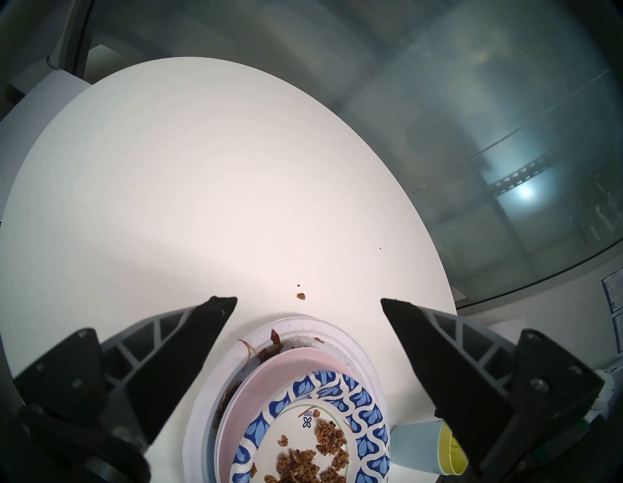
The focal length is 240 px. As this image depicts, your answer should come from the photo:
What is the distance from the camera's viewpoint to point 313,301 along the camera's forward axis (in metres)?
0.32

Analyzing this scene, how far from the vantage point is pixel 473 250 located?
1.22 metres

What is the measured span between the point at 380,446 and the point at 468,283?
1610 mm

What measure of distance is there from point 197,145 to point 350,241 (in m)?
0.29

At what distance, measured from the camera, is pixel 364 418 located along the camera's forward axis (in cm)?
23.6

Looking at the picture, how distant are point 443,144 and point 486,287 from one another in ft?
4.02

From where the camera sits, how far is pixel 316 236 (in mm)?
377

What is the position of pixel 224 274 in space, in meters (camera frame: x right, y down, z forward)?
(-0.093, 0.037, 0.251)

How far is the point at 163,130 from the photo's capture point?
27.2 cm

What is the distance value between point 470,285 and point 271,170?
166.9cm

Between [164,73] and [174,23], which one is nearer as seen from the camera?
[164,73]

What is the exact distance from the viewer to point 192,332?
0.252ft

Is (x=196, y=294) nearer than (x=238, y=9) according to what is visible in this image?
Yes

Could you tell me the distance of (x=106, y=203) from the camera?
0.652 ft

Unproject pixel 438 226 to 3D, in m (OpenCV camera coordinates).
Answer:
(0.623, -0.068, 1.112)

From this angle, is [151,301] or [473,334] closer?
[473,334]

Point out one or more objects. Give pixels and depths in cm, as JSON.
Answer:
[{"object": "pale pink plate", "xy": [287, 366], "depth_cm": 21.2}]

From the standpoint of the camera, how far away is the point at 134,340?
0.06 meters
